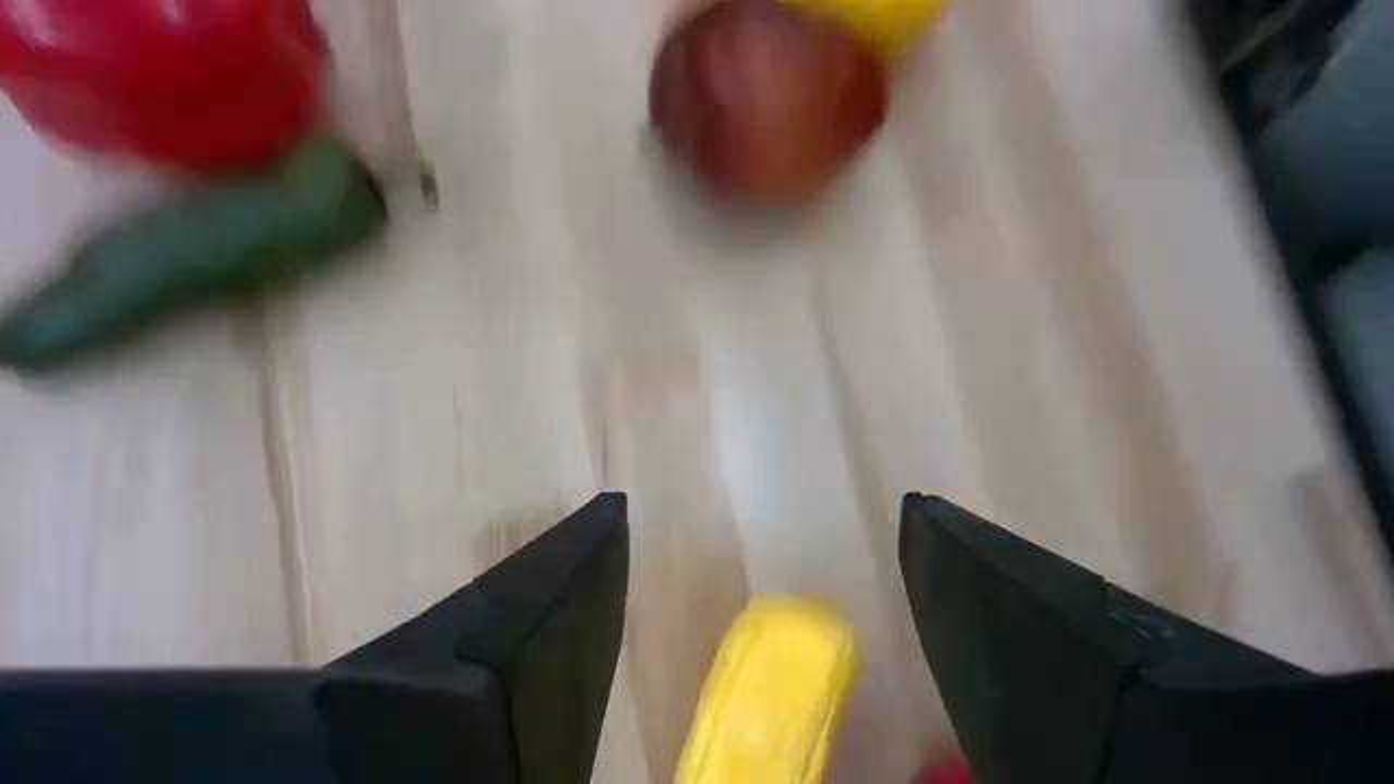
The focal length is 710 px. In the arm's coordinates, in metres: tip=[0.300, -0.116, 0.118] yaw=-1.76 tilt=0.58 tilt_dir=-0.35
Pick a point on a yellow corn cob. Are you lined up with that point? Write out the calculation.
Yellow corn cob: at (767, 695)
Going straight down, the gripper lands at: (694, 544)
Offset right in the image ≈ 0.017 m
Offset up in the image ≈ -0.042 m
Image right, in the arm's axes = (cos(yaw), sin(yaw)) = (cos(-1.76), sin(-1.76)) = (-0.188, -0.982)
Image up, in the arm's axes = (-sin(yaw), cos(yaw)) = (0.982, -0.188)
Move = offset right * image right + offset up * image up = 0.017 * (-0.188, -0.982) + (-0.042) * (0.982, -0.188) = (-0.044, -0.009) m
Goal = tip + move = (0.300, -0.116) + (-0.044, -0.009) = (0.256, -0.125) m
Length of the move = sqrt((-0.044)^2 + (-0.009)^2) = 0.045 m
Lined up (within 0.02 m)? 0.045 >= 0.02, so no
